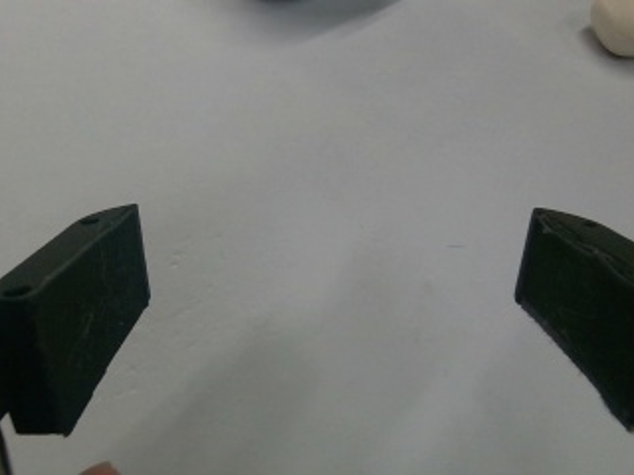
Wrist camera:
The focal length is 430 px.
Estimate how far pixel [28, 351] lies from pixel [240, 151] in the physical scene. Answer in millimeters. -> 138 mm.
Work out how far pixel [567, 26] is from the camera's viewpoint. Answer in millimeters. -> 286 mm.
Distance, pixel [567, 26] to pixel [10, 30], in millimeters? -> 334 mm.
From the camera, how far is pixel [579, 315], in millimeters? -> 81 mm.
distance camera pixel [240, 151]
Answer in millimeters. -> 190 mm.
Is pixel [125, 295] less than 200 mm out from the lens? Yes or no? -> Yes.
